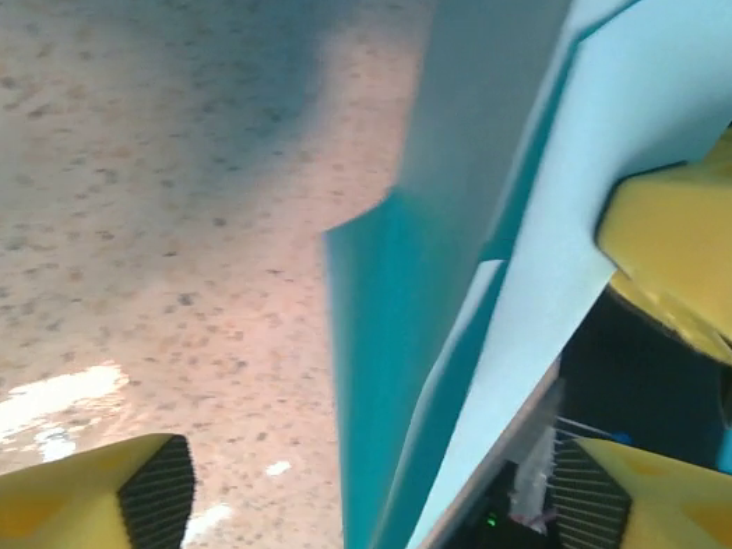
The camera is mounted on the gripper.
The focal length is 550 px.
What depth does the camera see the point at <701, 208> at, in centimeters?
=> Looks like 10.6 cm.
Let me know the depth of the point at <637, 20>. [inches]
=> Approximately 3.6 in.
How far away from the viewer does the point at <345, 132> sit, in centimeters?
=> It's 21.7 cm away.
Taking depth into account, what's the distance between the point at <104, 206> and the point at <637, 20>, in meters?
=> They're about 0.126 m apart.
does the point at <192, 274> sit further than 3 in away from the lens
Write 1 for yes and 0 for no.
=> 1
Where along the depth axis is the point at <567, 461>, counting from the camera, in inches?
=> The depth is 3.6 in.
